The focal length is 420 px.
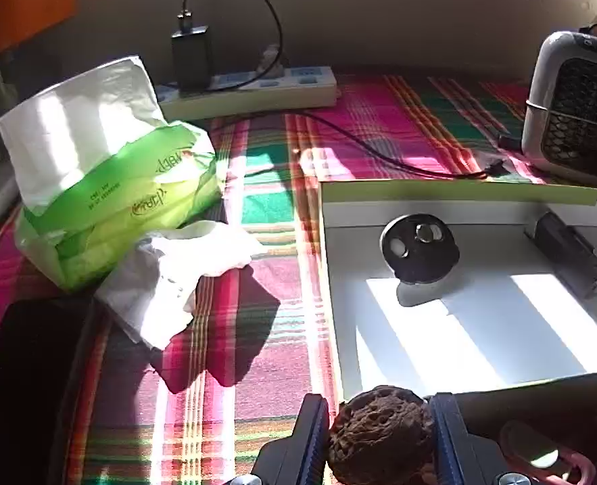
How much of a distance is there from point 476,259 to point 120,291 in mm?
212

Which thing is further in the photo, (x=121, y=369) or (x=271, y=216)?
(x=271, y=216)

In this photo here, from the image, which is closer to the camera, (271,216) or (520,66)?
(271,216)

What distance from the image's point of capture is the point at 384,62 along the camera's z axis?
1.847 ft

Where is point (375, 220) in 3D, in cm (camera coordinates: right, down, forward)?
(4.9, -1.4, 26.2)

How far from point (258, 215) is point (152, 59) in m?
0.412

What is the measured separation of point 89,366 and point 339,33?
20.49 inches

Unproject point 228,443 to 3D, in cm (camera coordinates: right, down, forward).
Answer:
(-3.3, 8.4, 16.3)

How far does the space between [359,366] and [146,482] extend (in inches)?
4.41

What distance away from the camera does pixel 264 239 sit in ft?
0.857

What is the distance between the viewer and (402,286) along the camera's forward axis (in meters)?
0.223

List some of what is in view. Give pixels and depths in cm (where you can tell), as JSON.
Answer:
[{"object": "dark flat slab", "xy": [13, 434]}, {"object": "shallow white box", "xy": [513, 380]}, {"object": "plaid tablecloth", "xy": [270, 400], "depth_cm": 17.8}, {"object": "green tissue pack", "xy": [107, 184], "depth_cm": 26.0}, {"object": "round black gadget", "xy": [420, 248], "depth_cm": 22.5}, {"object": "white power strip", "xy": [256, 93], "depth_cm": 41.4}]

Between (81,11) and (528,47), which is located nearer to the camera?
(81,11)

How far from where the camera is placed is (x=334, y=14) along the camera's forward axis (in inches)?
20.55

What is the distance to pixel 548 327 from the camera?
0.193 m

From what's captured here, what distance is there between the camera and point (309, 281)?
0.764 ft

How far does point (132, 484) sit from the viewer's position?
149 mm

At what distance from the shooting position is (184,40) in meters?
0.393
